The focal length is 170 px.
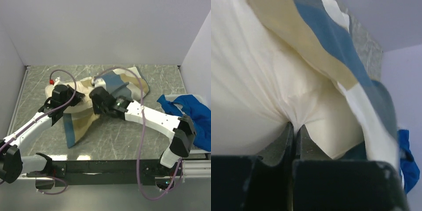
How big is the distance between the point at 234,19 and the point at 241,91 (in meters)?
0.06

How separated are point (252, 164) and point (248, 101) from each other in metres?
0.11

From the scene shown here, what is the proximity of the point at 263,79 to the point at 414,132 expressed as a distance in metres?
0.73

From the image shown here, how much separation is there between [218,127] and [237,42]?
0.238ft

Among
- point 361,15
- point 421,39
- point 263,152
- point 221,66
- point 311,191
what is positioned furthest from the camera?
point 421,39

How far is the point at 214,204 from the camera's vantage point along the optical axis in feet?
0.09

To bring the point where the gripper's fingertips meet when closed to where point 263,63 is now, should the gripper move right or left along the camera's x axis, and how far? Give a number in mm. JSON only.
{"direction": "left", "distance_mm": 27}

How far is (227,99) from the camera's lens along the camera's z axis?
139 millimetres

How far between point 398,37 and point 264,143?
75.2 centimetres

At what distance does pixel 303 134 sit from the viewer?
11.4 centimetres

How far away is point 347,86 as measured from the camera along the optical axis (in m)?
0.14

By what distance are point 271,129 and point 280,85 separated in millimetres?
41

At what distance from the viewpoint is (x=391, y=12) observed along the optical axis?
0.58 m

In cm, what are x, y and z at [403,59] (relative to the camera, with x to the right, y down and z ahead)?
(38.6, -20.4, 78.6)

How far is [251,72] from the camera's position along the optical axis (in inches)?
5.41

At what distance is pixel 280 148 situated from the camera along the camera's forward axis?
8.8 cm

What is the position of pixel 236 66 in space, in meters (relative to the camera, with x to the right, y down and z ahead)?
(-0.065, -0.032, 0.136)

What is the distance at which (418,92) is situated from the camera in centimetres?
72.7

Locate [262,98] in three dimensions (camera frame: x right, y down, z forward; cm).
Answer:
(-4.5, -0.6, 14.1)

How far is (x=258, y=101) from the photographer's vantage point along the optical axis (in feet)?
0.46

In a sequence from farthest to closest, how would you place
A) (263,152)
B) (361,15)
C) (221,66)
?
(361,15)
(221,66)
(263,152)

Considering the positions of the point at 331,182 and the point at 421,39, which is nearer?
the point at 331,182

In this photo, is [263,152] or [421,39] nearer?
[263,152]

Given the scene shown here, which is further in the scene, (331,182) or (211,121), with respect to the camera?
(211,121)

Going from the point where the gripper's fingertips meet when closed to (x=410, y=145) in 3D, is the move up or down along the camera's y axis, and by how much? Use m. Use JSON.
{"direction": "down", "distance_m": 0.143}

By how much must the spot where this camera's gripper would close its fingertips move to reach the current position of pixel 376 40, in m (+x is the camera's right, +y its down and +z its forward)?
(0.274, -0.298, 0.610)

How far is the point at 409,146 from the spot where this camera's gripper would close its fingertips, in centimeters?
70.0
